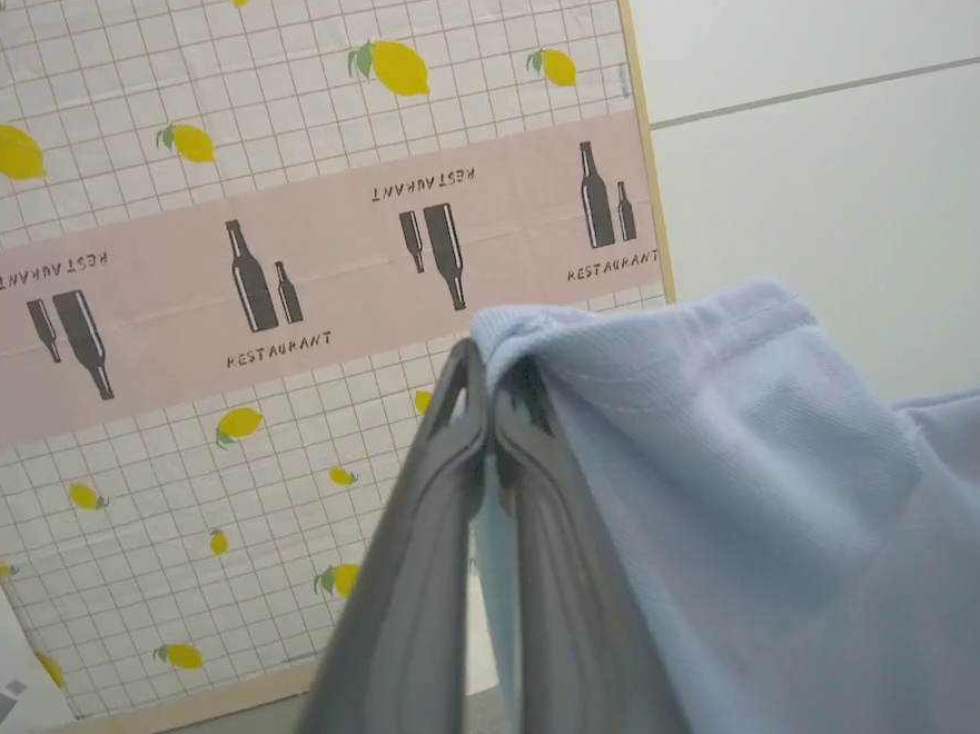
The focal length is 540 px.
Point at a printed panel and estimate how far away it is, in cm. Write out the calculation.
Pixel: (204, 212)
Endpoints: (254, 192), (299, 372)
Span in pixels = √((299 − 254)² + (372 − 192)²) = 186 px
True span ≈ 29.7 cm
Distance from the camera = focal length × true span / span in pixels = 540 × 29.7 / 186 = 86.2 cm
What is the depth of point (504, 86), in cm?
87.0
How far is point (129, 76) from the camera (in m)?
0.78
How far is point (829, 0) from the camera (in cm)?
113.4
